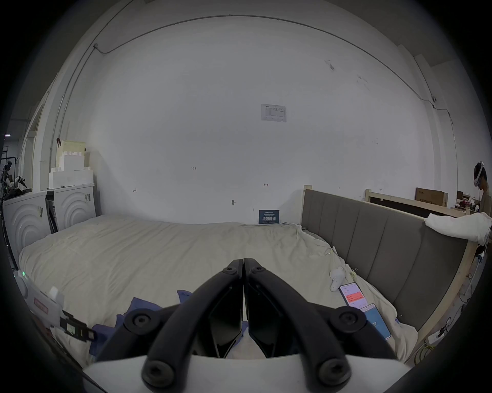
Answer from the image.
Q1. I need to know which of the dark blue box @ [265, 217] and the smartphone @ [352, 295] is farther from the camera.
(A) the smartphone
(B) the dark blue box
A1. B

